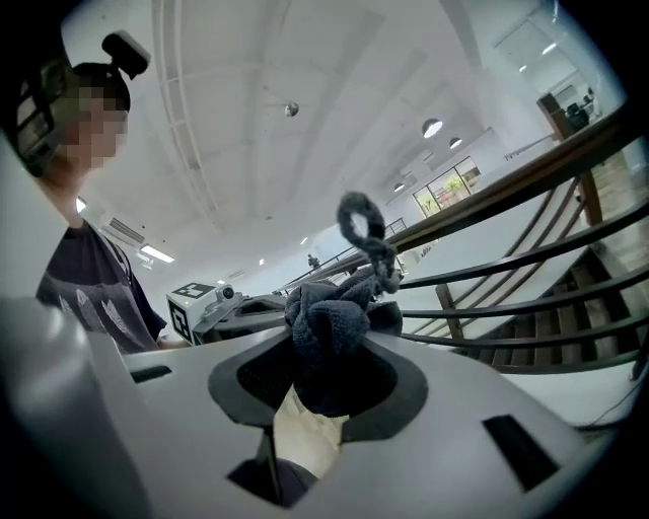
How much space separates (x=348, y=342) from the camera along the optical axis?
79 mm

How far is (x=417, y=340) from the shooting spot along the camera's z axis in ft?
2.281

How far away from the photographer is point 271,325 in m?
0.168
